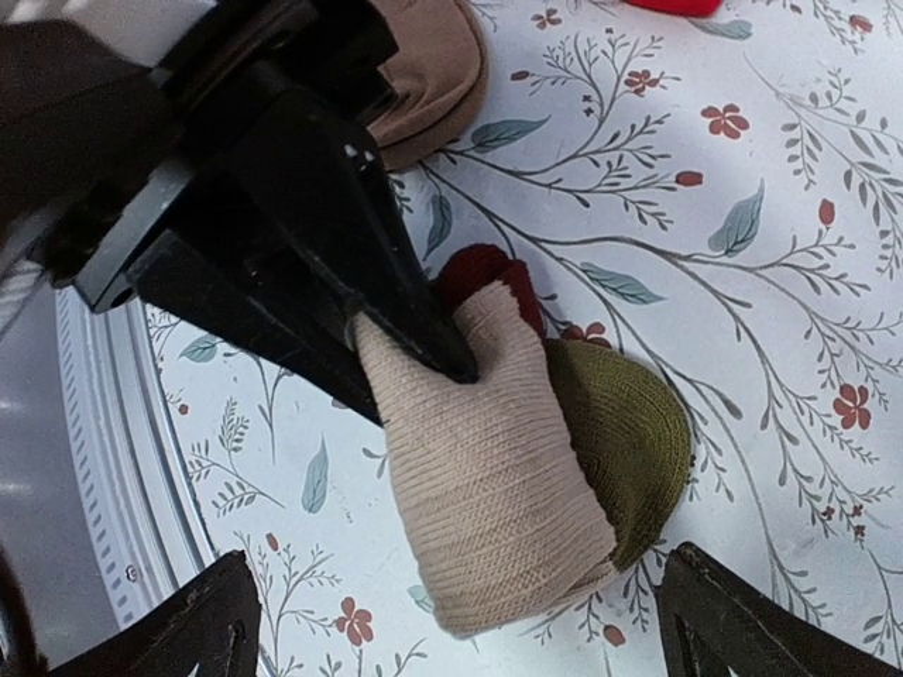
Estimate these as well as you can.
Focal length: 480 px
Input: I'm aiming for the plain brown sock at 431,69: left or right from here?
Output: Left.
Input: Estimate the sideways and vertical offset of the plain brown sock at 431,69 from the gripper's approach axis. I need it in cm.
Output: Left by 1.1cm; up by 11.1cm.
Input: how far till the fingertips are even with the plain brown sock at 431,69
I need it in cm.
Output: ~15.4cm.
